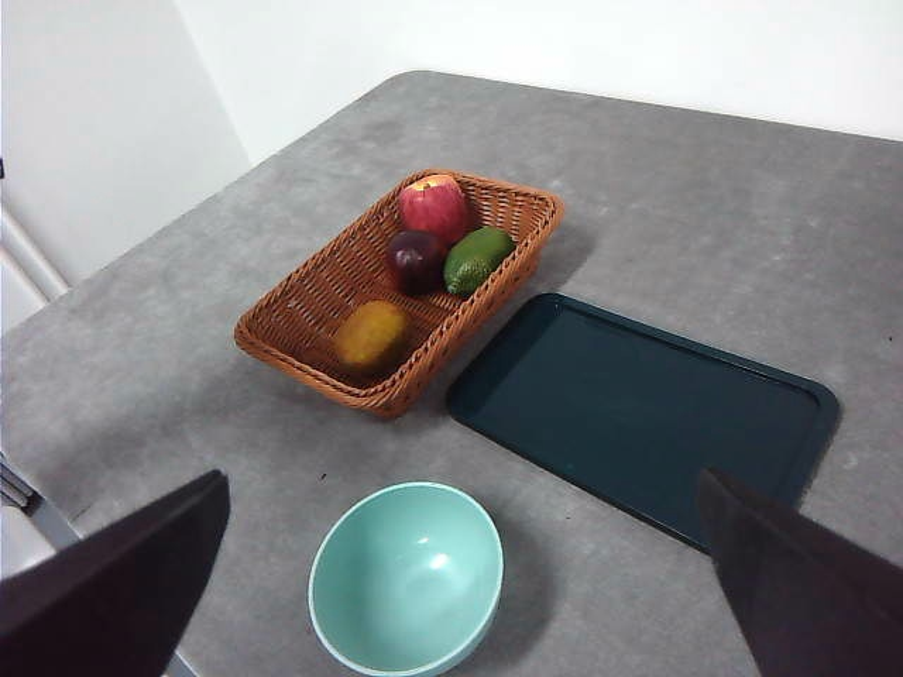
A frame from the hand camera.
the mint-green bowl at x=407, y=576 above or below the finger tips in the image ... below
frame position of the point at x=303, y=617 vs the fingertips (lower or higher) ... lower
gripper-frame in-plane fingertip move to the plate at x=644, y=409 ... 0.140 m right, 0.159 m down
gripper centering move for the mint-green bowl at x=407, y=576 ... 0.038 m left, 0.237 m down
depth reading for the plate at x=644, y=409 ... 0.492 m
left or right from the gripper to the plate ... right
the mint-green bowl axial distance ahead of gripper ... 0.241 m
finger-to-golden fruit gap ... 0.417 m
